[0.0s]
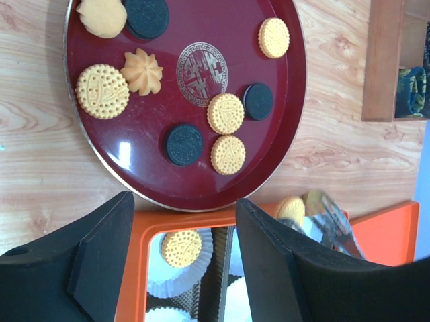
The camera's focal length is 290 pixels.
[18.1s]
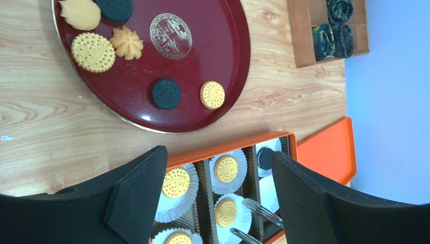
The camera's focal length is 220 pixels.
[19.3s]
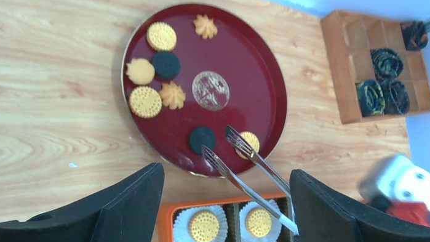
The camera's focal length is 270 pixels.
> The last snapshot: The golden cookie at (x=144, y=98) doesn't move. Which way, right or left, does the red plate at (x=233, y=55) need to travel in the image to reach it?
left
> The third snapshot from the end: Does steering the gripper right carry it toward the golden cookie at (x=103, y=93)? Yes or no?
no
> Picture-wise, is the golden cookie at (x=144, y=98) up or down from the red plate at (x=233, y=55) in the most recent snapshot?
down
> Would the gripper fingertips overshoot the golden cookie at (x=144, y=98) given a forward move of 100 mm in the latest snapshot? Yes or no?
no
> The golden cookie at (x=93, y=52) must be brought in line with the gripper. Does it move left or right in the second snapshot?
right
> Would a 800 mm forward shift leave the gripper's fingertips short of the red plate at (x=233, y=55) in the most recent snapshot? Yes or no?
no
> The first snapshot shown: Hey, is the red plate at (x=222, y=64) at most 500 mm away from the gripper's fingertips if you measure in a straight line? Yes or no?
yes
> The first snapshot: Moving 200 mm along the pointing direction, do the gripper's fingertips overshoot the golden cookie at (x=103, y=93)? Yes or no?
yes
